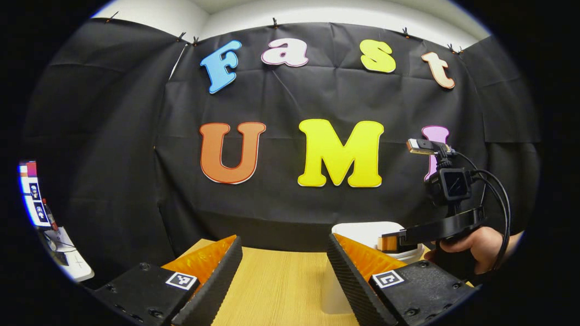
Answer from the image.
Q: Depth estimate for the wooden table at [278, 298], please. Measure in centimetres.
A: 34.8 cm
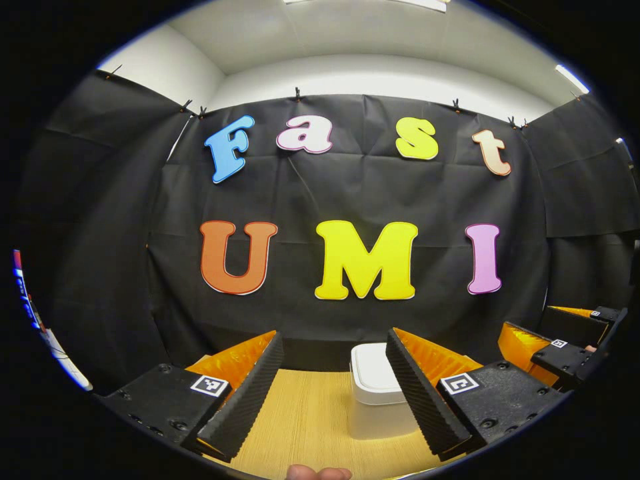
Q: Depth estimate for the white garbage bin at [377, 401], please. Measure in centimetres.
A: 24.3 cm
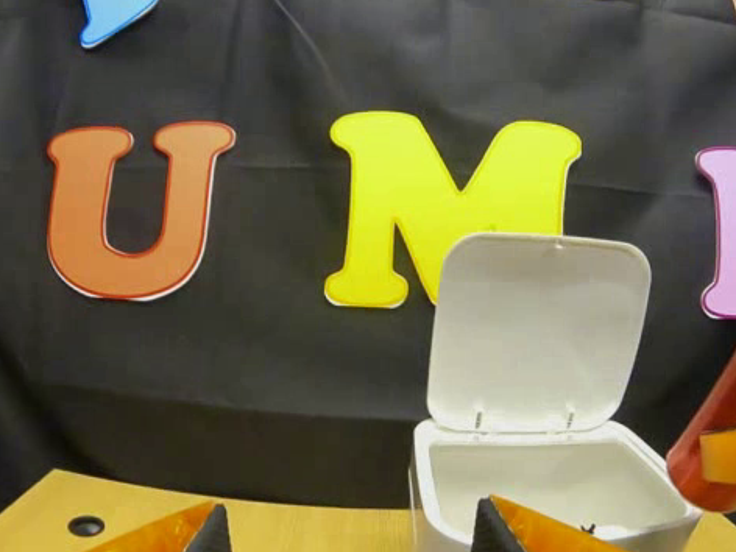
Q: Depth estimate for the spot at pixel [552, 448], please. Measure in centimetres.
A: 37.8 cm
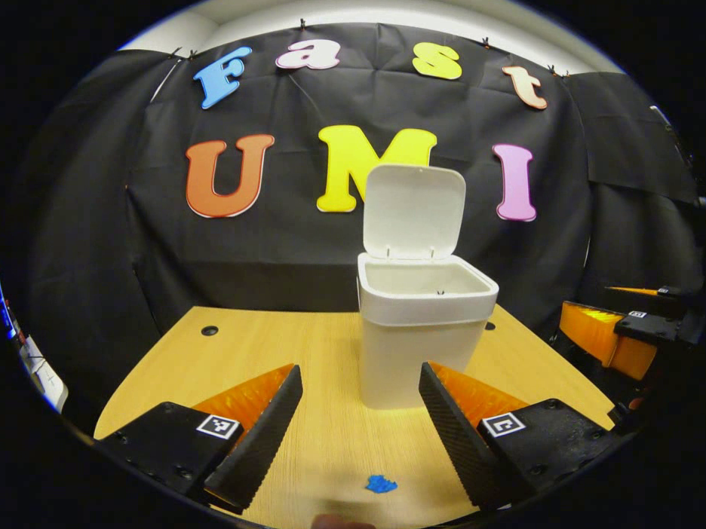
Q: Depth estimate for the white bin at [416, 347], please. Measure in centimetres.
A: 28.0 cm
